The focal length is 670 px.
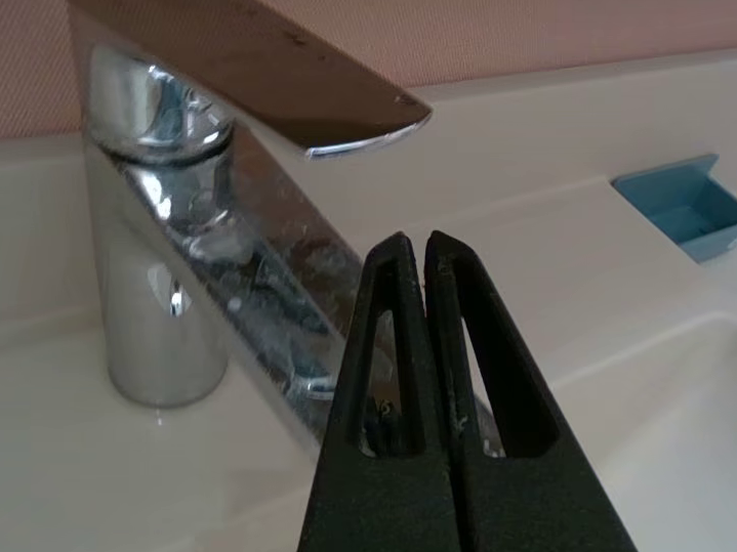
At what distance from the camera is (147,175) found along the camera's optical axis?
18.4cm

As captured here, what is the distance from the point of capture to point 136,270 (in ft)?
0.729

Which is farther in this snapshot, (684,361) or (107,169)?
(684,361)

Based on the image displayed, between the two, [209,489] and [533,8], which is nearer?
[209,489]

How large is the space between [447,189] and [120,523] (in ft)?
0.777

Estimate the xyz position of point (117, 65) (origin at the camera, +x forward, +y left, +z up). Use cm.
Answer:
(16.8, 6.4, 5.3)

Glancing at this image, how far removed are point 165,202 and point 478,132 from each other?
214 millimetres

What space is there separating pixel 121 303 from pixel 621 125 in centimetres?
31.9

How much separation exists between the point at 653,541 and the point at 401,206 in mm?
223

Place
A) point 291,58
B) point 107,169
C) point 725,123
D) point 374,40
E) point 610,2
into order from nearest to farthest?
point 291,58 → point 107,169 → point 374,40 → point 610,2 → point 725,123

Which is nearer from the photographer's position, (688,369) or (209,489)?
(209,489)

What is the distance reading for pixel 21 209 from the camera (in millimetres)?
260

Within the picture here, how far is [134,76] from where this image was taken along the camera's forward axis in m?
0.167

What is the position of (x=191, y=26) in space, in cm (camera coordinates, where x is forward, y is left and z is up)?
(16.2, 4.3, 6.1)

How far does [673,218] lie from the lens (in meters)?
0.501

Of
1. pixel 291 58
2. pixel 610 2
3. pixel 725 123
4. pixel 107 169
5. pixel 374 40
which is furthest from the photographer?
pixel 725 123

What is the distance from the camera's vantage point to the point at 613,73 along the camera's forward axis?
38.4 centimetres

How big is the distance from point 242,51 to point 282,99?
2.6cm

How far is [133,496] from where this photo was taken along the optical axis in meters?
0.250

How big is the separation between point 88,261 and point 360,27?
15.8 centimetres

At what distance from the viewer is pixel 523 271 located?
36.9cm

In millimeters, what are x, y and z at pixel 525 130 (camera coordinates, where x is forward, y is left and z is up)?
(374, -87, 81)

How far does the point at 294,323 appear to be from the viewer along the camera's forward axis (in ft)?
0.527
